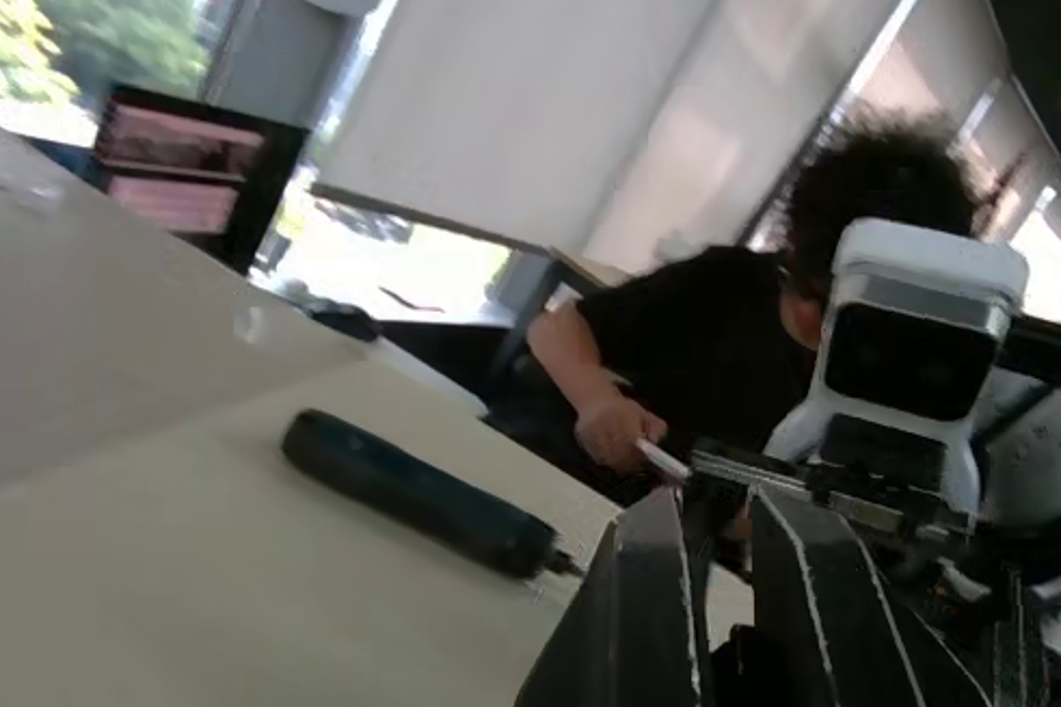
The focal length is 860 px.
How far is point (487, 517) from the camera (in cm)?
50.7
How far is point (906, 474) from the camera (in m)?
0.232
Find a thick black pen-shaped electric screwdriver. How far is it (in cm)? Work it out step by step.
Position in the image: (353, 461)
Edges: (419, 527), (446, 473)
Size in pixels = √((446 − 419)² + (527 − 473)²) = 60 px
Real size ≈ 3.6 cm
Distance = focal length × real size ÷ size in pixels = 860 × 3.6 ÷ 60 = 51.6 cm
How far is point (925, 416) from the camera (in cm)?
23.3
